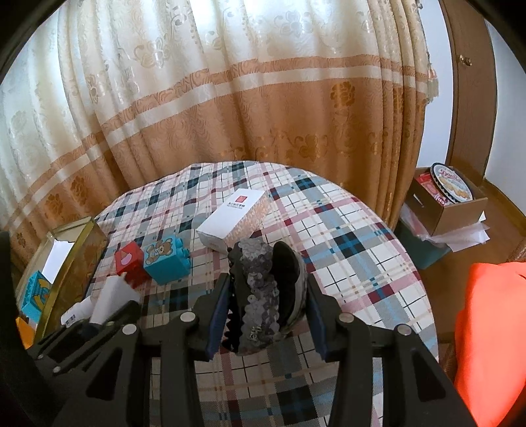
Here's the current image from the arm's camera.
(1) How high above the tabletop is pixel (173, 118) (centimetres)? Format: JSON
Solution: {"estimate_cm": 11.0}
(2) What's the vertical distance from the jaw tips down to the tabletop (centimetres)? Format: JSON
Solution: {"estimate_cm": 2.9}
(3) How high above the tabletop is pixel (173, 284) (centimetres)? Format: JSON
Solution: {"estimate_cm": 0.0}
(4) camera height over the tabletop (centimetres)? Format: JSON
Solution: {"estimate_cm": 14.2}
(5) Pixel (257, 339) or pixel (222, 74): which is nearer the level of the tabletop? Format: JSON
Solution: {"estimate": "pixel (257, 339)"}
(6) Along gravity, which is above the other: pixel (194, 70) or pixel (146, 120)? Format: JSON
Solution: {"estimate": "pixel (194, 70)"}
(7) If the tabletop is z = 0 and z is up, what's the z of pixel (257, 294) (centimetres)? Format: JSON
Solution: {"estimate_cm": 4.9}
